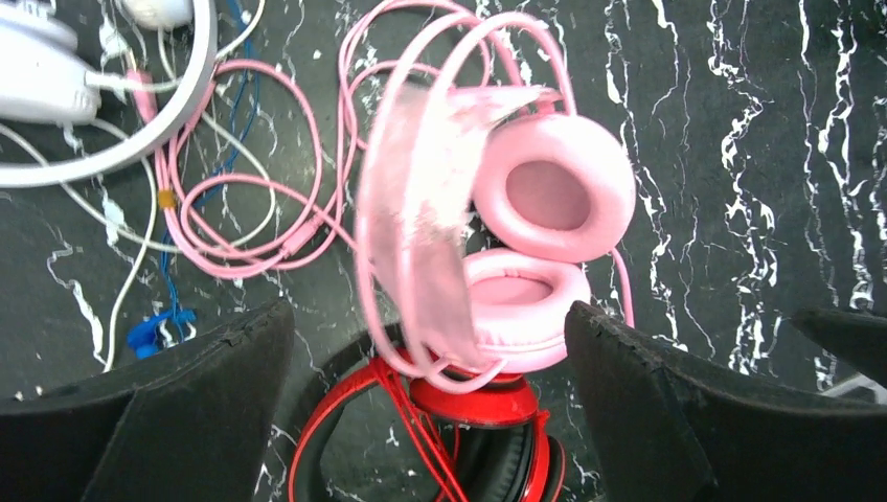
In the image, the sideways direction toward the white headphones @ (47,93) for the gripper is left.
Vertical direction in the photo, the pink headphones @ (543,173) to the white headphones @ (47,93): up.
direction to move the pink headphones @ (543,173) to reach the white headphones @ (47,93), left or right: left
